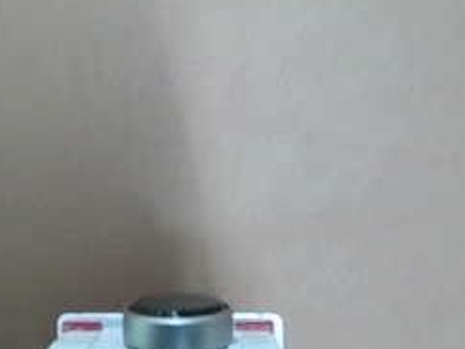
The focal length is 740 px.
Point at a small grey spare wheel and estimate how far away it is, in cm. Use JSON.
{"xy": [180, 321], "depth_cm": 14.4}
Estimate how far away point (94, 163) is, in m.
0.216
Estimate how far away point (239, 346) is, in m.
0.155
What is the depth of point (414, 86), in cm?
22.1
